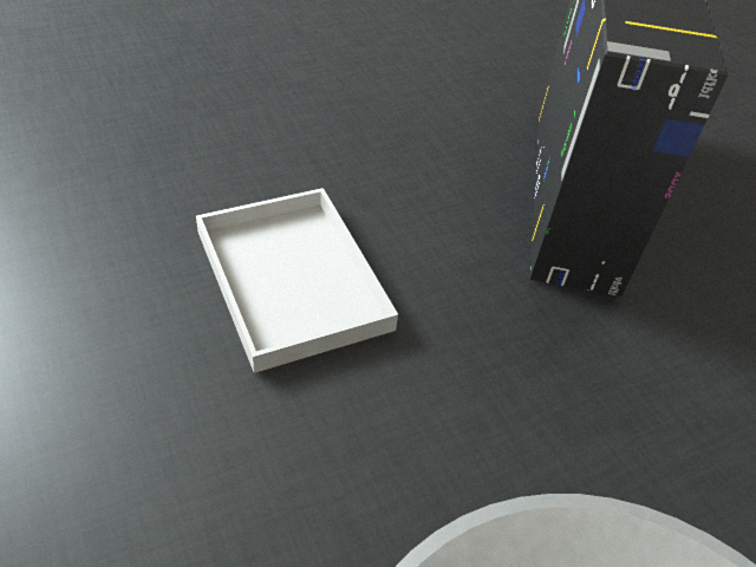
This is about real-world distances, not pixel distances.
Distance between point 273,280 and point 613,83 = 15 cm
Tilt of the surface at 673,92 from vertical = 0°
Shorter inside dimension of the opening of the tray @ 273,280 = 5 cm
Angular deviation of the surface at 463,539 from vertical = 54°
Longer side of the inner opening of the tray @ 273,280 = 8 cm
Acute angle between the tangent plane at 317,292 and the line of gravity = 90°
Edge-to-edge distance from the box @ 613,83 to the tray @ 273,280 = 7 cm
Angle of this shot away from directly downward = 44°
